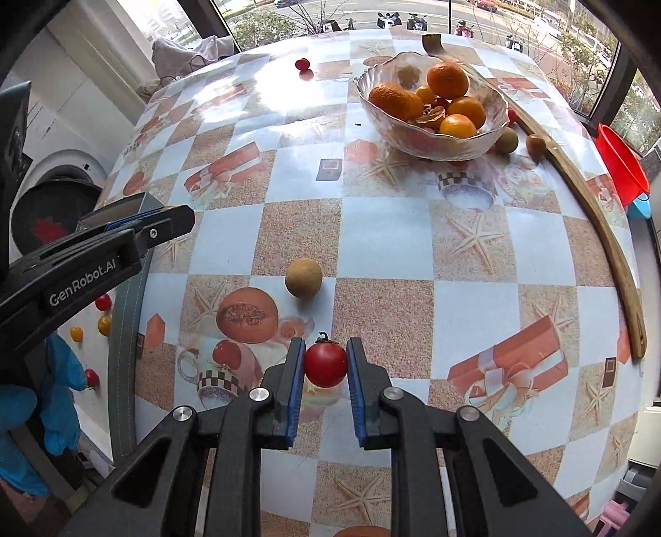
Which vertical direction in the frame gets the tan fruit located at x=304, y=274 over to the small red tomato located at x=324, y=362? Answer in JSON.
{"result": "down"}
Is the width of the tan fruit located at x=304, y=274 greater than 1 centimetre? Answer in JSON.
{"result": true}
